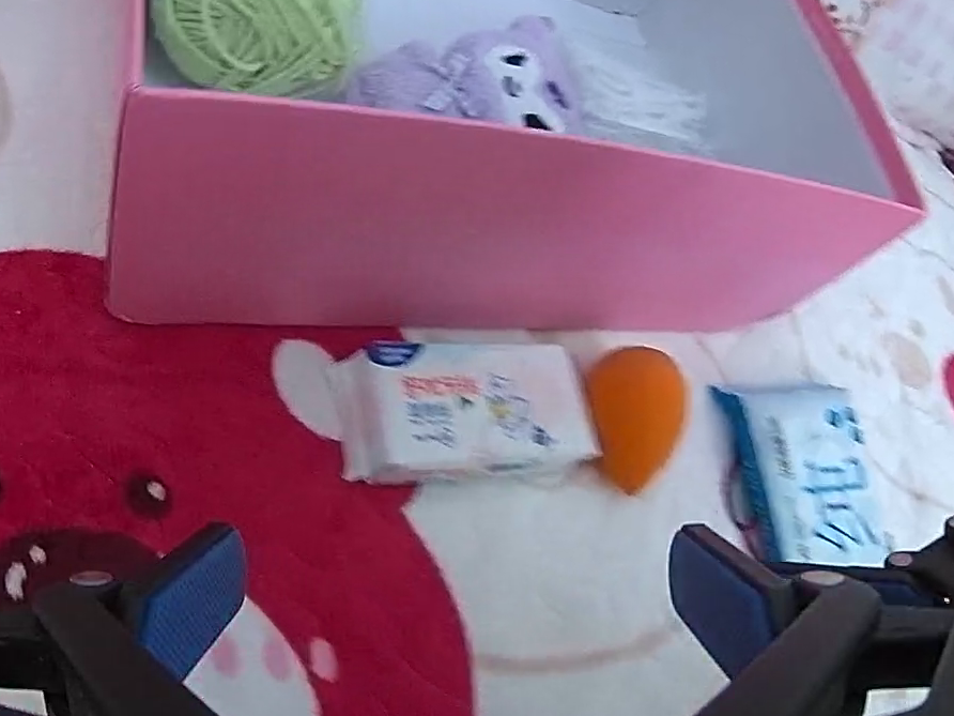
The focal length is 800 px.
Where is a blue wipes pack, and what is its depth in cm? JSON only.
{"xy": [809, 469], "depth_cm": 31.0}
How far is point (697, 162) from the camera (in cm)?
20.9
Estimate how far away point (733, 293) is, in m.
0.303
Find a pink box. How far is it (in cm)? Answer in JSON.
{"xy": [498, 223], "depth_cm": 22.2}
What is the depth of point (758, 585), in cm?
10.5
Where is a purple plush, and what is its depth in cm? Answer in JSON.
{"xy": [475, 75], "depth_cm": 29.6}
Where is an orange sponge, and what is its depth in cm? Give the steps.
Position in the image: (637, 417)
Opposite edges: (631, 347), (652, 482)
Size in the image = √((652 - 631)² + (482 - 347)²) = 137 px
Real size ≈ 4.9 cm
Distance from the camera = focal length × real size / size in the image = 800 × 4.9 / 137 = 28.6 cm
